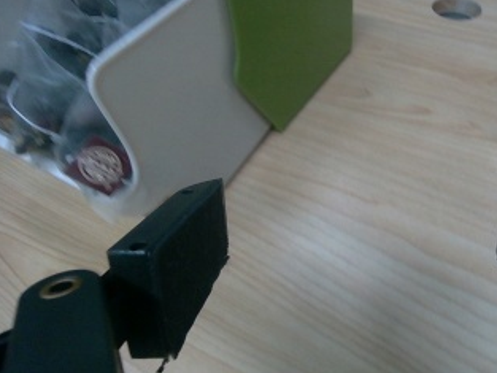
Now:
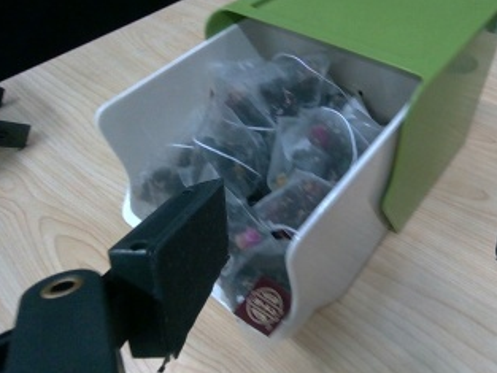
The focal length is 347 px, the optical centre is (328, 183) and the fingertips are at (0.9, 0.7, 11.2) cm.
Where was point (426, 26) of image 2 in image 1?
out of view
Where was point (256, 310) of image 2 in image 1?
[90, 169]
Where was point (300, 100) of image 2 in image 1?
out of view
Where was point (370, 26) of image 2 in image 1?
out of view
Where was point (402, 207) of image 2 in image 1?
[277, 99]
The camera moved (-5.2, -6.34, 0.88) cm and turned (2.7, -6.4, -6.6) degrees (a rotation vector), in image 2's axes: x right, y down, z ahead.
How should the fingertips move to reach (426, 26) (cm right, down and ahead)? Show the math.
Match in image 1: out of view, so can't triangulate
Depth by eye: about 18.8 cm
Right of the camera = (x - centre x) * depth / focal length = (426 - 328) * 18.8 / 347 = 5.3 cm
Down from the camera = (y - centre y) * depth / focal length = (26 - 183) * 18.8 / 347 = -8.5 cm
Offset = (right, down, depth) - fingertips = (5.3, -8.5, 18.8) - (0.9, 0.7, 11.2) = (4.4, -9.2, 7.6) cm
Would the fingertips close on that exact spot? no
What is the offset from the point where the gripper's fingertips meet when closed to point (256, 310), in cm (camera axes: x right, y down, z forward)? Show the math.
Match in image 1: (90, 169)
Lens distortion: small
Corrected for the turn = (90, 169) rotated by (-2.7, 6.4, 6.6) degrees = (146, 162)
Parallax in y = 162 - 310 = -148 px
Pixels from centre = 162 - 183 = -21 px
Depth = (focal length * move down - pixels from centre * move ahead) / parallax = (347 * (-6.34) - (-21) * 0.88) / (-148) = (-2199.98 - (-18.48)) / (-148) = -2181.5 / (-148) = 14.7 cm
Right of the camera = (x - centre x) * depth / focal length = (256 - 328) * 14.7 / 347 = -3.1 cm
Down from the camera = (y - centre y) * depth / focal length = (310 - 183) * 14.7 / 347 = 5.4 cm
Offset = (right, down, depth) - fingertips = (-3.1, 5.4, 14.7) - (0.9, 0.7, 11.2) = (-4.0, 4.7, 3.5) cm
Would the fingertips close on that exact spot? no
